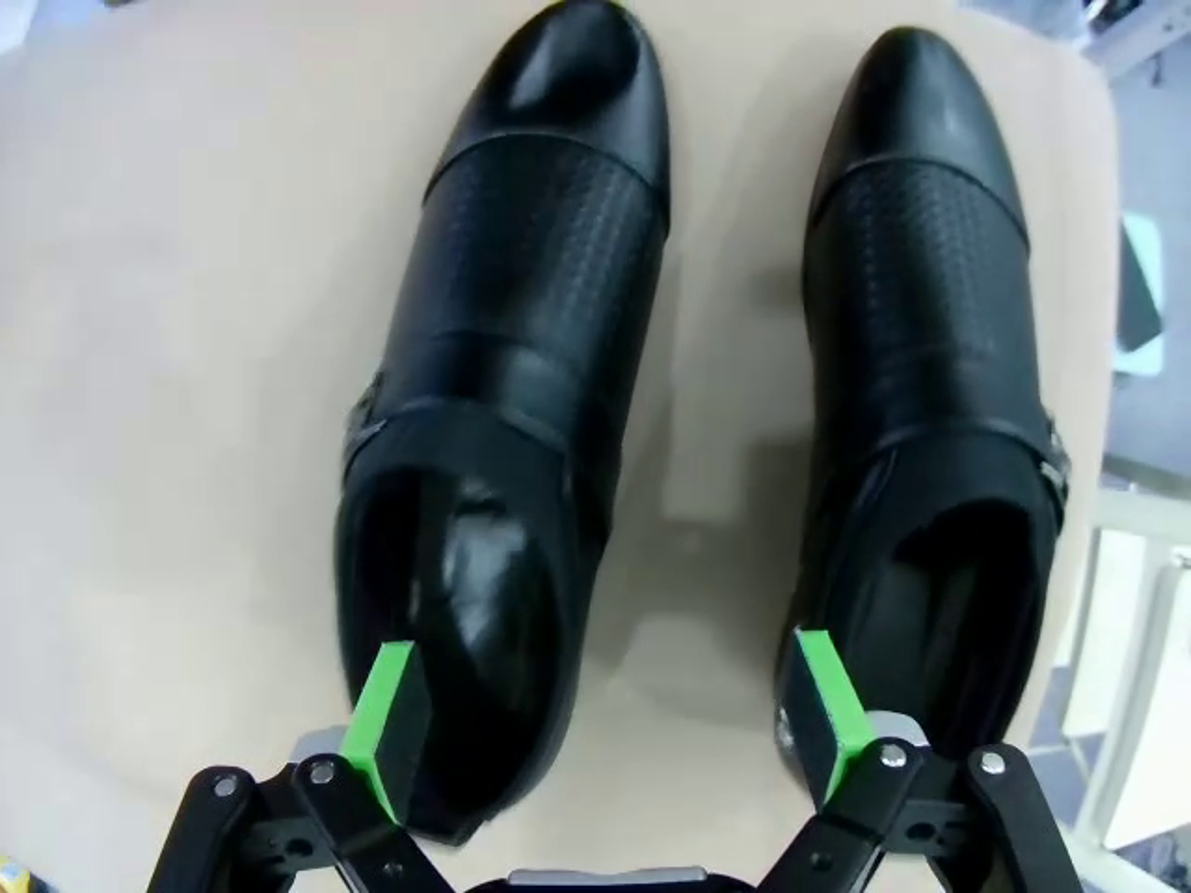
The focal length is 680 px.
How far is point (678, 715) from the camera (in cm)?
25.4
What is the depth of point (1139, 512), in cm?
49.2
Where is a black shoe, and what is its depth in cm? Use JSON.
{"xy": [486, 432], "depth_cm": 15.4}
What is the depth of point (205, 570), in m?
0.265
